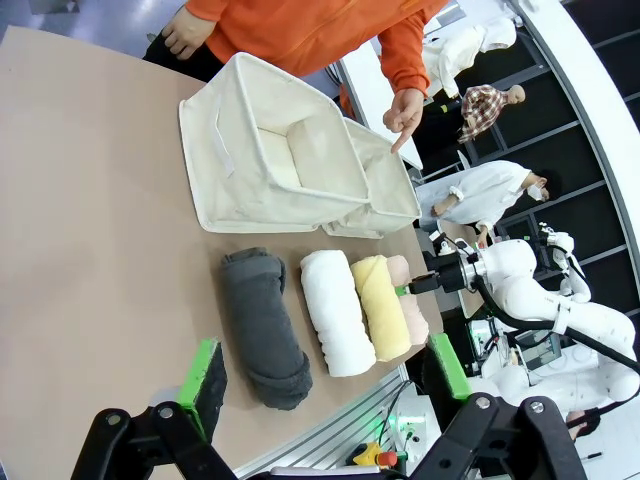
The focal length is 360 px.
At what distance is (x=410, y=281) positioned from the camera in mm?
863

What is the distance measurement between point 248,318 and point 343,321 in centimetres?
18.8

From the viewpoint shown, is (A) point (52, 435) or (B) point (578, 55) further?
(B) point (578, 55)

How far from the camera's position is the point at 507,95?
9.143 feet

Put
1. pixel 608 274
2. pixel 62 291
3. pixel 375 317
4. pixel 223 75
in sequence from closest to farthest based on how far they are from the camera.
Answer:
pixel 62 291, pixel 223 75, pixel 375 317, pixel 608 274

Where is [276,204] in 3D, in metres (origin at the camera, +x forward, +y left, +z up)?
(0.468, 0.055, 0.054)

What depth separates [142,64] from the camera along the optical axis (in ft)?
1.523

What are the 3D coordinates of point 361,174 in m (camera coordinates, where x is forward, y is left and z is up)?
(0.642, -0.078, 0.129)

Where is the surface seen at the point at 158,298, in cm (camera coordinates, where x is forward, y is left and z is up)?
(38.6, 18.3, -6.0)

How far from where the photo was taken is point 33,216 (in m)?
0.285

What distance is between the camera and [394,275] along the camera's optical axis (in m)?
0.816

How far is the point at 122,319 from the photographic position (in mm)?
339

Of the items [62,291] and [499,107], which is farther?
[499,107]

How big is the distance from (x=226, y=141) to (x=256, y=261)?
0.159 m

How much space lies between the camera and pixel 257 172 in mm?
418

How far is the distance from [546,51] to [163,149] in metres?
4.473

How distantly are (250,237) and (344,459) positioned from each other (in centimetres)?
57.5

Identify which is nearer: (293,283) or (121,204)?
(121,204)

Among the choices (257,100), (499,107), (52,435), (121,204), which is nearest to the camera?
(52,435)

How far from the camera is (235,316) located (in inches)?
17.27

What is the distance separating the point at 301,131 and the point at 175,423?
65.9 cm

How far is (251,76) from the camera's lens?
497 millimetres

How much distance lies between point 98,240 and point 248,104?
240 mm
